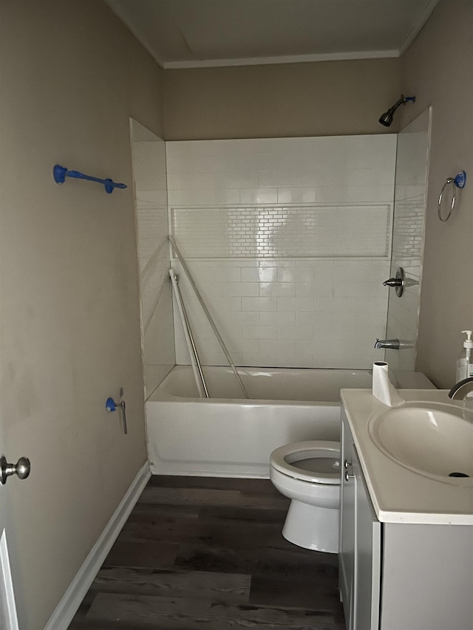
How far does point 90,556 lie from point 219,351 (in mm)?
1730

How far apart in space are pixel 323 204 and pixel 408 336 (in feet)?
3.57

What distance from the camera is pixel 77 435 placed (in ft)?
6.70

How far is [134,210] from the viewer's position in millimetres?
2730

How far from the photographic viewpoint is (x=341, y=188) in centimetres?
330

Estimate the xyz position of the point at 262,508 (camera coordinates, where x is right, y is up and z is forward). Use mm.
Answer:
(141, -1040, 2664)

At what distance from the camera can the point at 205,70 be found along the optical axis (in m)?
3.29

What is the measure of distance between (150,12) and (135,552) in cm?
266

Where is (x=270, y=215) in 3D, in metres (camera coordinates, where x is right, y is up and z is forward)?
(0.23, 0.68, 3.38)

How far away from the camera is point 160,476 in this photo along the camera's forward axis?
3.02 metres

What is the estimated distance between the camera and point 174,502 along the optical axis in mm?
2729

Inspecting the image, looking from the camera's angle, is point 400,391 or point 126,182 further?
point 126,182

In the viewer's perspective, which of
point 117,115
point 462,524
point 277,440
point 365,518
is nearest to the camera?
point 462,524

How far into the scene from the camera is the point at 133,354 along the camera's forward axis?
108 inches

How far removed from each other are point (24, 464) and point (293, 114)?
2849 mm

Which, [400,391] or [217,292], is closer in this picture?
[400,391]

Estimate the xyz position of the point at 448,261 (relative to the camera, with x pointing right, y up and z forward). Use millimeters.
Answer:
(924, 232, 2164)

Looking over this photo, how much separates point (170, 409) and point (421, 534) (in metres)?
2.04

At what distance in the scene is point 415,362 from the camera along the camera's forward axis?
8.58 feet

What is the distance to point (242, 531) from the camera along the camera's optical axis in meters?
2.46

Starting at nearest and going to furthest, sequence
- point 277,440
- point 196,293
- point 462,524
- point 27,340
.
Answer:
point 462,524, point 27,340, point 277,440, point 196,293

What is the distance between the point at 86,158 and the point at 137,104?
878 mm

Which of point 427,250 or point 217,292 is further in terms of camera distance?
point 217,292
